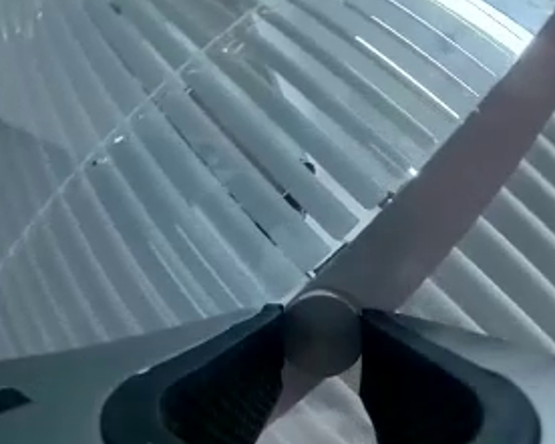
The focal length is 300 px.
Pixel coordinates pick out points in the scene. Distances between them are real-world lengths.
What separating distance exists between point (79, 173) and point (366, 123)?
0.17 m

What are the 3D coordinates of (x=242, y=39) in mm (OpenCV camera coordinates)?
(-23, -107, 158)

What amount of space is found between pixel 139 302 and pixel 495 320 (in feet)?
0.53

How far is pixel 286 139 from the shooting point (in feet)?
0.47

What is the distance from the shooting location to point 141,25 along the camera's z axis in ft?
0.59

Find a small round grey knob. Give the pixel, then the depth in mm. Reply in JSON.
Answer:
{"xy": [322, 338], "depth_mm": 116}

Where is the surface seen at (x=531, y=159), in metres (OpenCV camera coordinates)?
(0.115, -0.024, 0.108)

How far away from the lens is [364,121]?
135mm

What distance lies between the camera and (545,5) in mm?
115

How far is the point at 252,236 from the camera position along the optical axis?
140 millimetres

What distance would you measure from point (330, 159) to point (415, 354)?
0.09 m

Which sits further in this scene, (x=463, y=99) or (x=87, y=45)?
(x=87, y=45)

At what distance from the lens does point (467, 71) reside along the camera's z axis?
124 millimetres

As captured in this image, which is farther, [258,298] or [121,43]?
[121,43]

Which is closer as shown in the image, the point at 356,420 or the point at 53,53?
the point at 356,420

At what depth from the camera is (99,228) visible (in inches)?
6.32

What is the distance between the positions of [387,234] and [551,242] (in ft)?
0.25

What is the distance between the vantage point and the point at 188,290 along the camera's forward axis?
0.14 meters
